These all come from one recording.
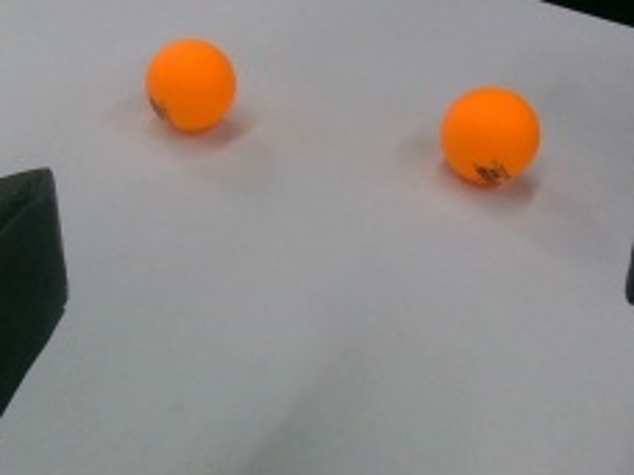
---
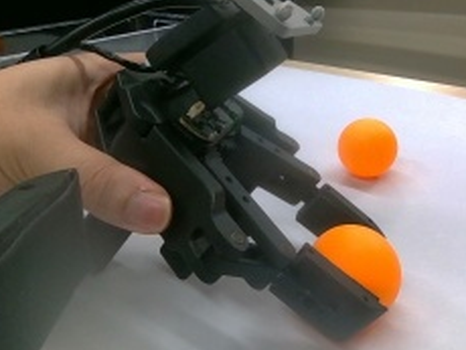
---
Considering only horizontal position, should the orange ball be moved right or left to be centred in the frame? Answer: left
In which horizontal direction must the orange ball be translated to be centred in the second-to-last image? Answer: right
